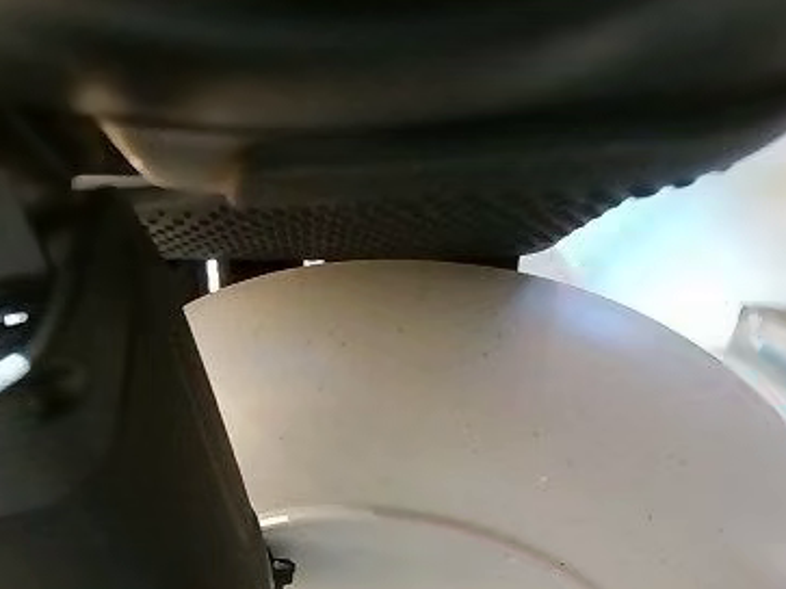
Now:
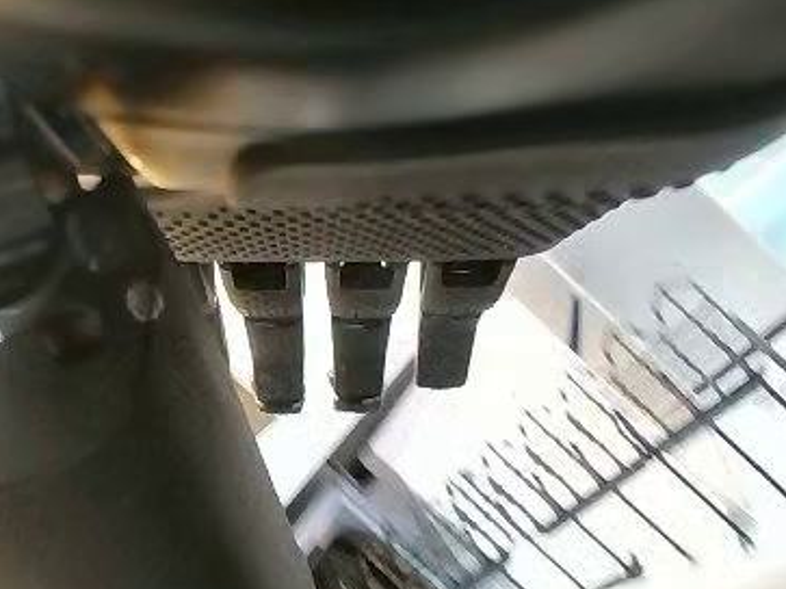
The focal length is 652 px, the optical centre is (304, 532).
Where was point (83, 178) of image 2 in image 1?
on the gripper
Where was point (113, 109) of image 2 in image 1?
on the gripper
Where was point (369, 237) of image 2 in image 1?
on the gripper
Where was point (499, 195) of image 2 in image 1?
on the gripper
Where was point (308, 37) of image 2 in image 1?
on the gripper
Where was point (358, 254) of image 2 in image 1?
on the gripper
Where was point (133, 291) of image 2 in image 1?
on the gripper
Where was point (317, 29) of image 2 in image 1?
on the gripper
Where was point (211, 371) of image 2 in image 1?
on the gripper
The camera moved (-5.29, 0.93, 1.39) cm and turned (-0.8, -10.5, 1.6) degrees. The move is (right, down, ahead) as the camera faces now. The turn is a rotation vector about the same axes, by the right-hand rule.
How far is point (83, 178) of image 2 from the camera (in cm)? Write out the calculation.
Same point in image 1: it moves with the camera, so can't triangulate
Depth ≈ 5.1 cm
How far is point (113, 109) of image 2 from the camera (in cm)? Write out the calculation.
Same point in image 1: it moves with the camera, so can't triangulate
Depth ≈ 4.7 cm
